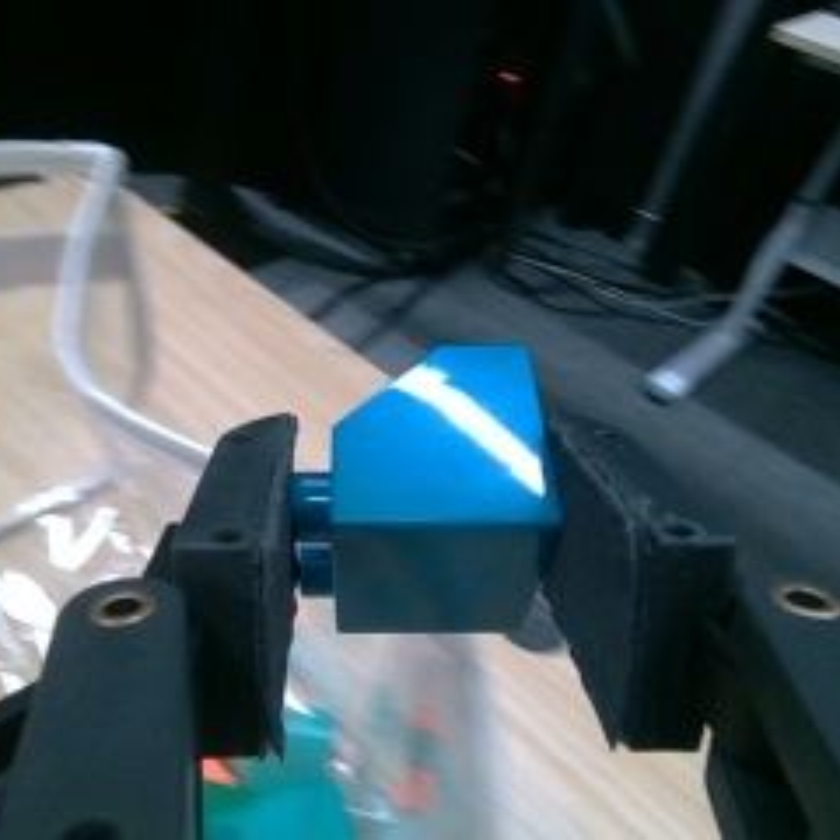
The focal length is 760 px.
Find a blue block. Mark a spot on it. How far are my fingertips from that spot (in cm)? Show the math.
Where the fingertips would meet: at (416, 464), depth ≈ 11.2 cm
Blue block: at (446, 512), depth ≈ 8.5 cm
Forward = object depth − fingertip depth = 8.5 − 11.2 = -2.7 cm
Right of the fingertips ≈ 0.1 cm
Down from the fingertips ≈ 0.4 cm
Straight-line distance = √(forward² + right² + down²) = √((-2.7)² + 0.1² + 0.4²) = 2.7 cm
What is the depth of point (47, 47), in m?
1.245
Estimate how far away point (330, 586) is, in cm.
9.5
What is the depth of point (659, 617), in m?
0.070
